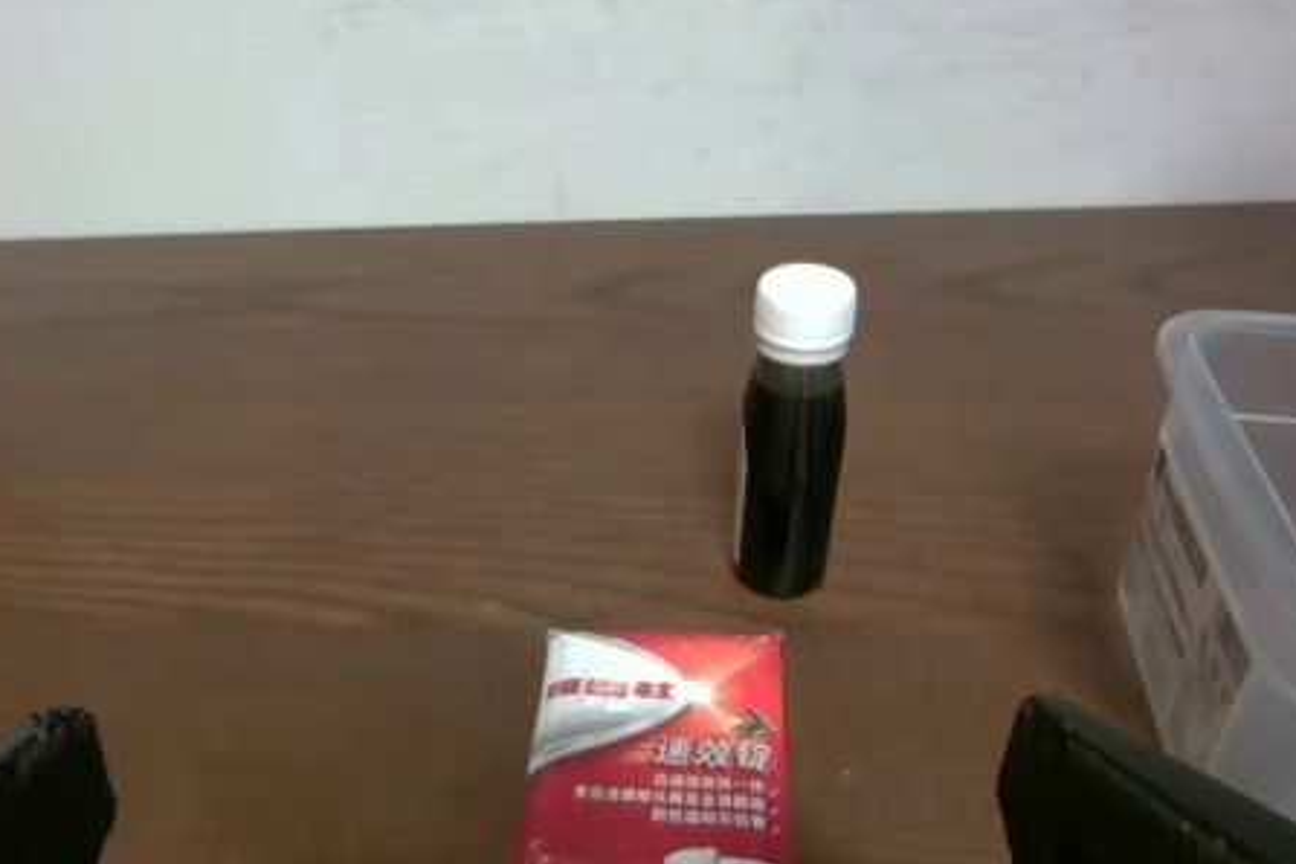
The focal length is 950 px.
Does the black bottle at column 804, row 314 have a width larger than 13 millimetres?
yes
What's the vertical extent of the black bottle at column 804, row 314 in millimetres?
112 millimetres
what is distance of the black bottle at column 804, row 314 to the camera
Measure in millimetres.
279 millimetres
